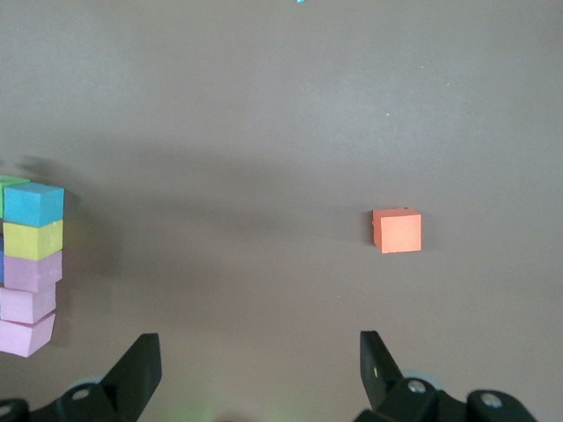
Q: Looking down the gripper's axis, how far ahead of the tips is the orange block located at (398, 231)? Round it. Reply in plain English.
A: Only counting the approach direction, the orange block located at (398, 231) is forward of the fingertip plane by 36 cm.
Q: Sideways distance, fingertips to the orange block located at (398, 231)? Round it. Reply in plain English.
A: The side-to-side move that centers the gripper on the orange block located at (398, 231) is 19 cm to the right.
